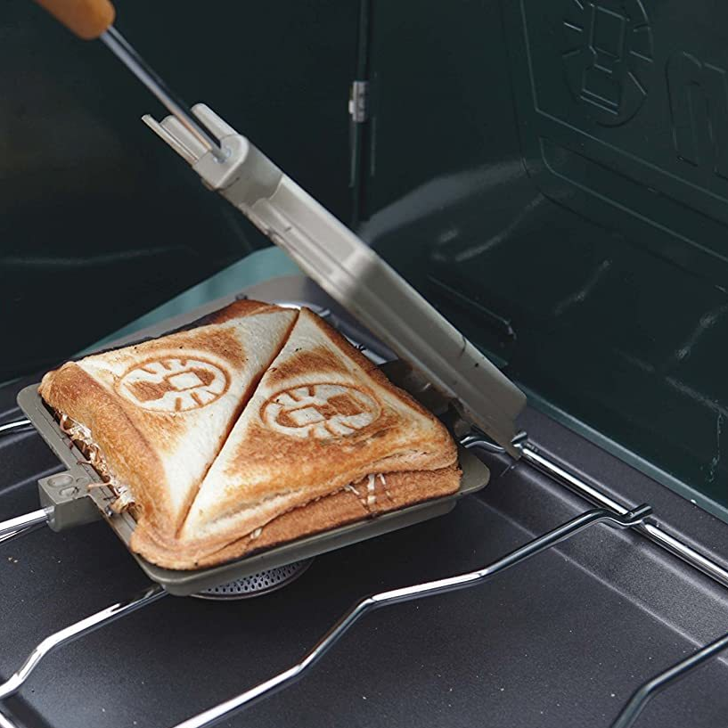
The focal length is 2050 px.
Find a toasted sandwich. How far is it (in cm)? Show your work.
Location: (249, 433)
Endpoints: (61, 421), (453, 449)
Span in the image = √((453 - 61)² + (449 - 421)²) = 393 px
Physical span ≈ 13.4 cm
Distance from the camera = focal length × physical span / span in the image = 2050 × 13.4 / 393 = 69.9 cm
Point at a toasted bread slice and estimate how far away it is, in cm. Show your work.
Location: (312, 454)
Endpoints: (146, 556), (408, 396)
Span in the image = √((408 - 146)² + (556 - 396)²) = 307 px
Physical span ≈ 10.3 cm
Distance from the camera = focal length × physical span / span in the image = 2050 × 10.3 / 307 = 68.8 cm
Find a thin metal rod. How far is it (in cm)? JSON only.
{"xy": [341, 631], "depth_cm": 67.5}
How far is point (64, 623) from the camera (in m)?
0.695
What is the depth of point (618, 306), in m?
0.725
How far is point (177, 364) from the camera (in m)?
0.739
